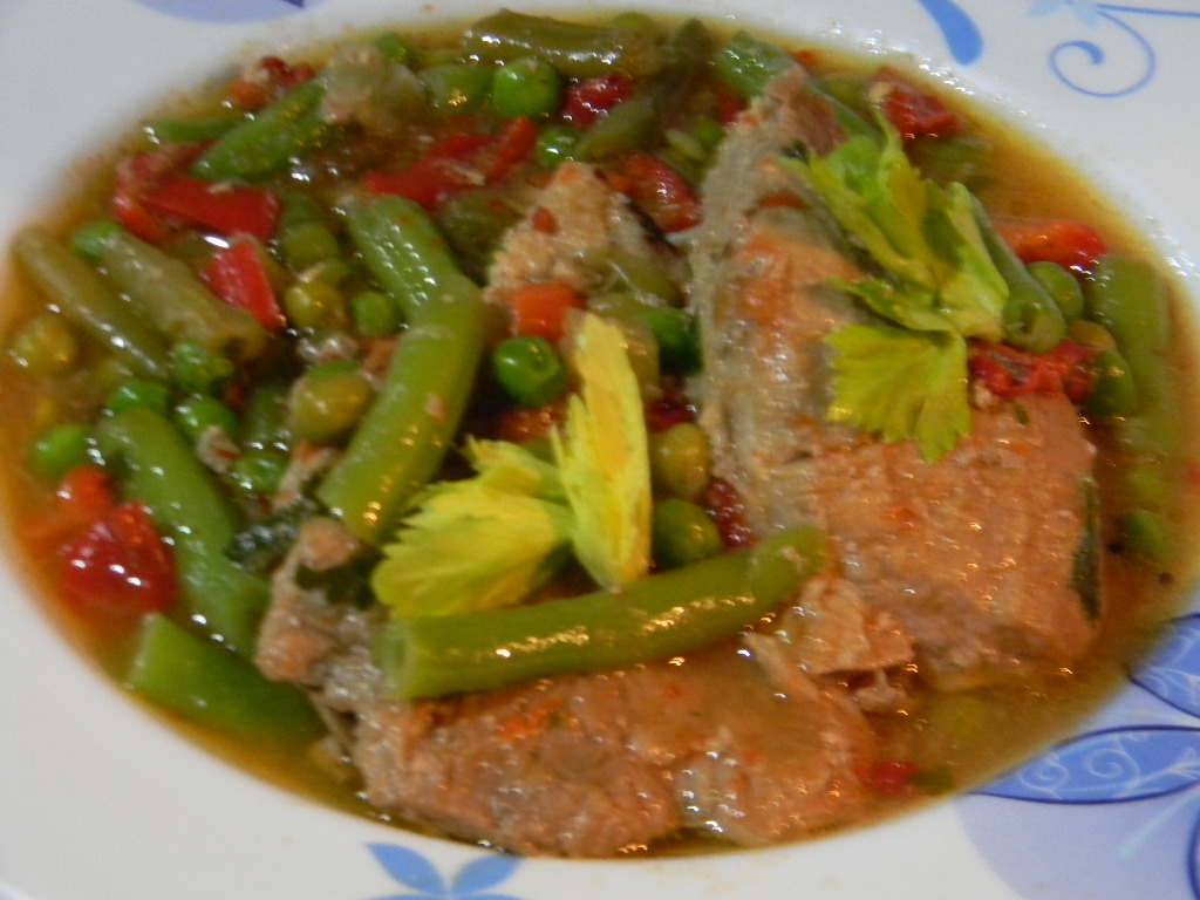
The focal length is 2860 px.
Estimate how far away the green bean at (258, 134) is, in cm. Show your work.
Opposite edges: (194, 173), (323, 89)
True span ~ 2.1 cm
Span in the image = sqrt((323 - 194)**2 + (173 - 89)**2) = 154 px
Depth = focal length * true span / span in the image = 2860 * 2.1 / 154 = 39.0 cm
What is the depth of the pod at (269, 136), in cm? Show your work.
Opposite edges: (195, 174), (323, 90)
True span ~ 2.1 cm
Span in the image = sqrt((323 - 195)**2 + (174 - 90)**2) = 153 px
Depth = focal length * true span / span in the image = 2860 * 2.1 / 153 = 39.3 cm
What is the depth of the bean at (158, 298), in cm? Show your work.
Opposite edges: (82, 228), (248, 357)
True span ~ 2.8 cm
Span in the image = sqrt((248 - 82)**2 + (357 - 228)**2) = 210 px
Depth = focal length * true span / span in the image = 2860 * 2.8 / 210 = 38.1 cm
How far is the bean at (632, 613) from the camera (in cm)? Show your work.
Opposite edges: (381, 669), (819, 567)
True span ~ 5.0 cm
Span in the image = sqrt((819 - 381)**2 + (669 - 567)**2) = 450 px
Depth = focal length * true span / span in the image = 2860 * 5.0 / 450 = 31.8 cm
